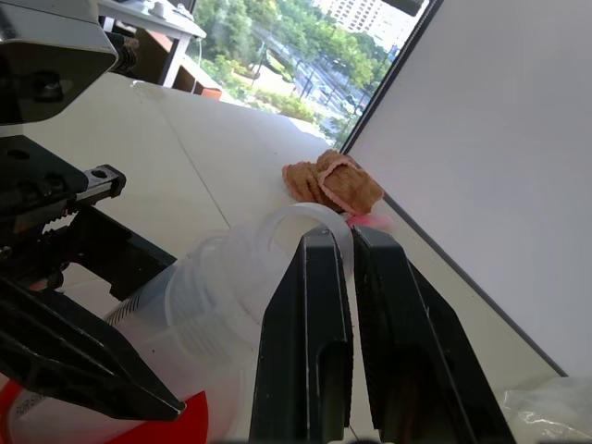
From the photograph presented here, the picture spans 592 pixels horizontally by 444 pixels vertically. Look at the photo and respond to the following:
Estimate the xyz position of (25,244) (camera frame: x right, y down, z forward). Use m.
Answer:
(-0.096, 0.008, 0.132)

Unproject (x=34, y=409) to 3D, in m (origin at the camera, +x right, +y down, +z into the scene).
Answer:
(-0.101, 0.074, 0.144)

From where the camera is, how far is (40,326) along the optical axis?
3.84 inches

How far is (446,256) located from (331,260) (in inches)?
26.24

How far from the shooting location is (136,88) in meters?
0.623

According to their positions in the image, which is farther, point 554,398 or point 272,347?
point 554,398

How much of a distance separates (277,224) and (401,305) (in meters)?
0.062

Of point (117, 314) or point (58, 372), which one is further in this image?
point (117, 314)

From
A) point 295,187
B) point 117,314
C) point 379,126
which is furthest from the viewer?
point 379,126

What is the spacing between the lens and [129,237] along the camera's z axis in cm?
15.5

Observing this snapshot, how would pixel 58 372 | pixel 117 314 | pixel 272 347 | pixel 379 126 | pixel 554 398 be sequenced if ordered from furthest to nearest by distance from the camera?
pixel 379 126, pixel 554 398, pixel 117 314, pixel 58 372, pixel 272 347

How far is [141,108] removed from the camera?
56.9cm

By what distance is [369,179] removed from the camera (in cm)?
53.5

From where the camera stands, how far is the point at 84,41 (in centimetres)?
9.7

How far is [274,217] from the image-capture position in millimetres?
123

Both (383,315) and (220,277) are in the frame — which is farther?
(220,277)

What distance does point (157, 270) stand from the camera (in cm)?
15.3

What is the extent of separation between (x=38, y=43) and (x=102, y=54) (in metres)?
0.016

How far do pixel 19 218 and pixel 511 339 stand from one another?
61.7 centimetres

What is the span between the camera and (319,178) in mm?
514

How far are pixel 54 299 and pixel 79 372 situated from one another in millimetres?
22

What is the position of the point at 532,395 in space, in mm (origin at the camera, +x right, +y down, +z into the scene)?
(229, 162, 341)

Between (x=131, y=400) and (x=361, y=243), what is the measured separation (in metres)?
0.084
